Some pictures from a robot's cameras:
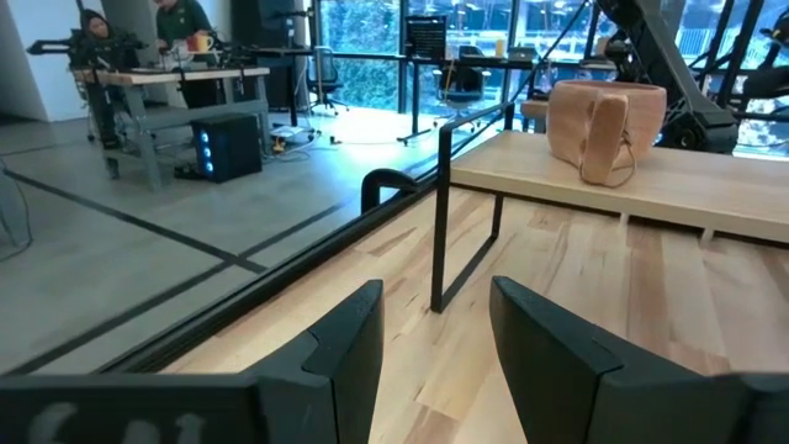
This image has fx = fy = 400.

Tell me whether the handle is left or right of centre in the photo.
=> right
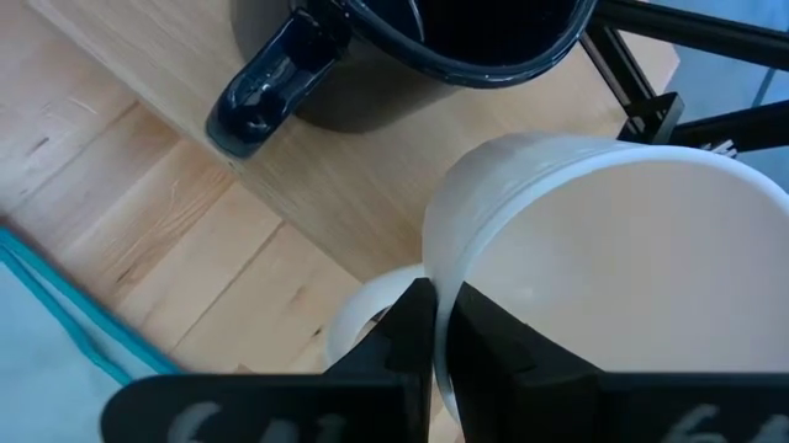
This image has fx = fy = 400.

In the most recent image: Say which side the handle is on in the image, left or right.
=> left
